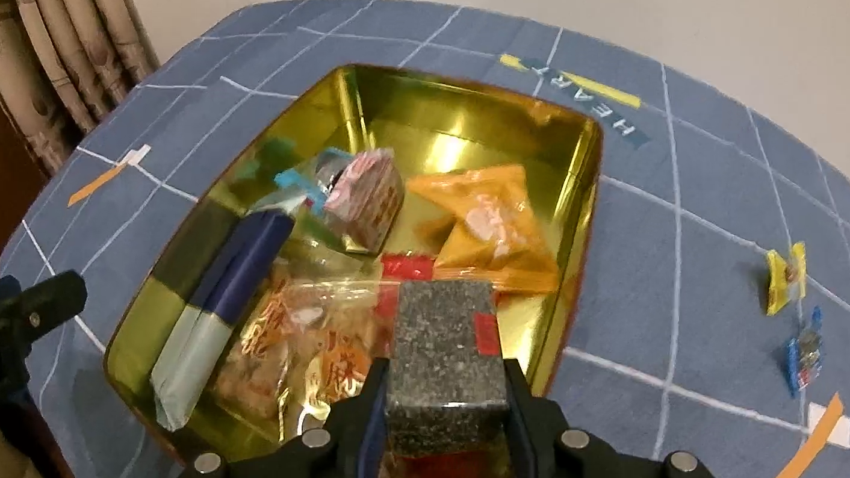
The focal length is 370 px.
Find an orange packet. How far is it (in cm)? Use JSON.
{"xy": [493, 221], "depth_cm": 16.3}
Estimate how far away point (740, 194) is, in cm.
22.7
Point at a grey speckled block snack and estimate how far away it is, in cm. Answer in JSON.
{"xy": [445, 353], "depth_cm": 10.6}
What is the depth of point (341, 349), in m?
0.139
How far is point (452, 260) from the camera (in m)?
0.160
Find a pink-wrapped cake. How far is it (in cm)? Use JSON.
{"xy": [366, 197], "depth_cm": 17.5}
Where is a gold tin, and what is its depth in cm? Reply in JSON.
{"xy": [469, 107], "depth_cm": 21.3}
